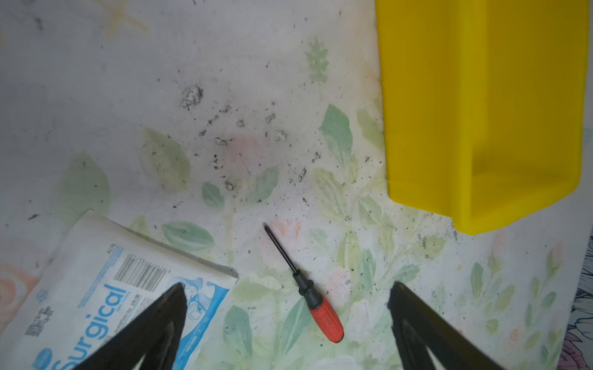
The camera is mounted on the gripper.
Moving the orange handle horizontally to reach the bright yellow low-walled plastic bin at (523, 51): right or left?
Right.
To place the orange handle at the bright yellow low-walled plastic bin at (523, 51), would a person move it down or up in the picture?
Up.
